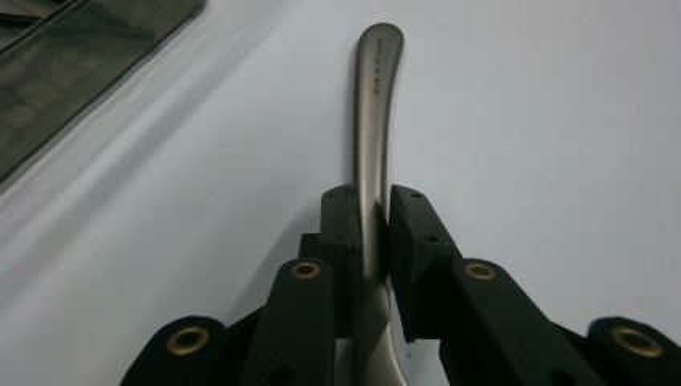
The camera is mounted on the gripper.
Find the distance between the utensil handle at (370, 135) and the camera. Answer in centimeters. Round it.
approximately 12 cm
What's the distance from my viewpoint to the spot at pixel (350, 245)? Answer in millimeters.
approximately 74 mm
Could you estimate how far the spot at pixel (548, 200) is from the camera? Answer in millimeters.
approximately 122 mm
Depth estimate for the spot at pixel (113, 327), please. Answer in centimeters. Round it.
approximately 10 cm
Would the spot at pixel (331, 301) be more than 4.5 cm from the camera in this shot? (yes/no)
yes
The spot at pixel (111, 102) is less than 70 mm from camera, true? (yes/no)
no
